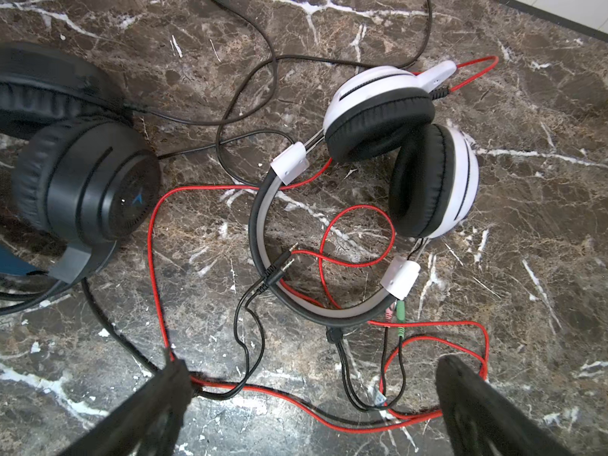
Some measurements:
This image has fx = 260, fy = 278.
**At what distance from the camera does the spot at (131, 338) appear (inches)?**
10 inches

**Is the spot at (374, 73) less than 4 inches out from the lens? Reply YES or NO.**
NO

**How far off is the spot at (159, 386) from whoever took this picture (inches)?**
3 inches

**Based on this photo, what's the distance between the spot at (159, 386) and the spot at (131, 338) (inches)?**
9 inches

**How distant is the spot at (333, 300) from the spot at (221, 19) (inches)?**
13 inches

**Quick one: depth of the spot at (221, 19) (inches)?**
12 inches

